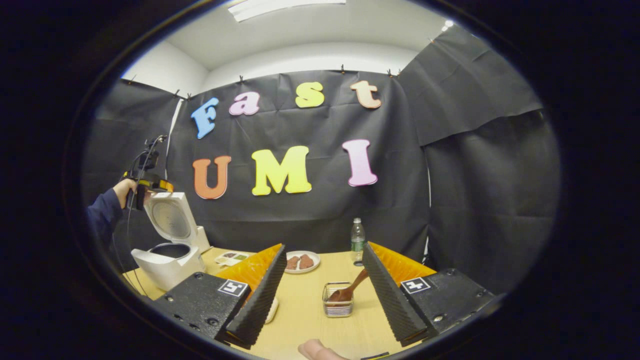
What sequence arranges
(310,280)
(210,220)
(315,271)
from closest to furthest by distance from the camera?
(310,280)
(315,271)
(210,220)

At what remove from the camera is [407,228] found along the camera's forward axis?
0.860m

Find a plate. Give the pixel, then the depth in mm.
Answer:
[299,262], 647 mm

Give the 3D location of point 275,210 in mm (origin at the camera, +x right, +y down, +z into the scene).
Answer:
(-266, 176, 893)

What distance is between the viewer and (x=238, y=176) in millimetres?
895

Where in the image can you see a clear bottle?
(357, 241)

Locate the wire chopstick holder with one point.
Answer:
[337,306]

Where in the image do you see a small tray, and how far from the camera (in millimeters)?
(231, 257), 659 millimeters

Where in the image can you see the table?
[305, 320]

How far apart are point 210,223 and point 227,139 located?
63.7 cm

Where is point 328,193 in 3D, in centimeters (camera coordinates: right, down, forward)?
(3.8, 6.6, 90.4)

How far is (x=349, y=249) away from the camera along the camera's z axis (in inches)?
34.19

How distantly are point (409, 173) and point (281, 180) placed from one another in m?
0.779

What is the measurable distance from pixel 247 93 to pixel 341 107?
2.329 feet

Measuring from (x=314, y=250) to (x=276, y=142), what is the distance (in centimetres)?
78.5

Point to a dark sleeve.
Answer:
[102,217]

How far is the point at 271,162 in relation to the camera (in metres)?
0.935

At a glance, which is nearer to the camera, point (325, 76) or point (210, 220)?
point (210, 220)

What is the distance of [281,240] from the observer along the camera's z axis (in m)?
0.873

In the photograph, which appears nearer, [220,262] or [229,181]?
[220,262]

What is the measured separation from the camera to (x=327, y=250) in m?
0.870

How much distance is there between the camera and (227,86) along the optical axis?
88.6 cm

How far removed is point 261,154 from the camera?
0.931 meters
